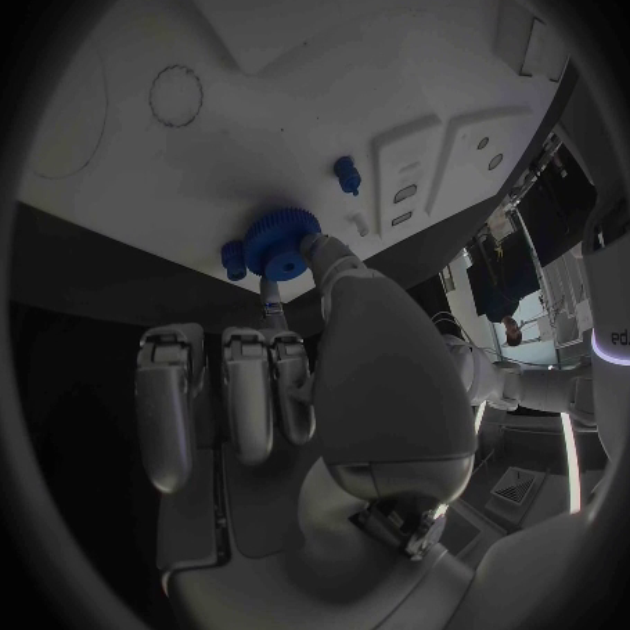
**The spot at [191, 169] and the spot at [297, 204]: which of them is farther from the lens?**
the spot at [297, 204]

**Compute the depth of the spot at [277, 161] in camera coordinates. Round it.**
4 inches

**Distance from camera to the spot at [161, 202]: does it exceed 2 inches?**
yes

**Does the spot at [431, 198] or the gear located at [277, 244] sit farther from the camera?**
the spot at [431, 198]

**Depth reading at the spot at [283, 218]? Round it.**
5 inches

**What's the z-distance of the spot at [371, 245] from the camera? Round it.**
9 inches

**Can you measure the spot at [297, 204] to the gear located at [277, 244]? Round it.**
1 inch

